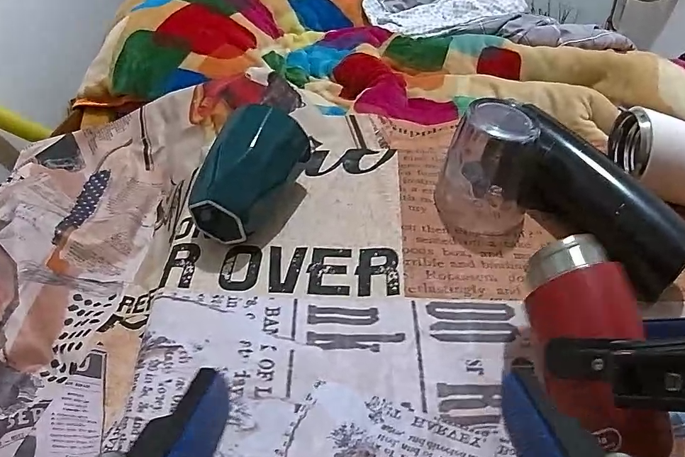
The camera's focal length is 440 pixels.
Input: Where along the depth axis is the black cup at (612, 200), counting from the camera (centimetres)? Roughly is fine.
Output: 28
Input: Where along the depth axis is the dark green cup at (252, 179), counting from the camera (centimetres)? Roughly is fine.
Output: 28
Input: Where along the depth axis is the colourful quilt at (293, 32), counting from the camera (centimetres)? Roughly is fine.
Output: 83
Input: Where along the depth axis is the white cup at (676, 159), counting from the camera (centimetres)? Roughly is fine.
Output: 31
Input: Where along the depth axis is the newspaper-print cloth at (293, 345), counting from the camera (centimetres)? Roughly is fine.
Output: 25
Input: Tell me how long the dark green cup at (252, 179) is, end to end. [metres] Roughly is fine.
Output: 0.10
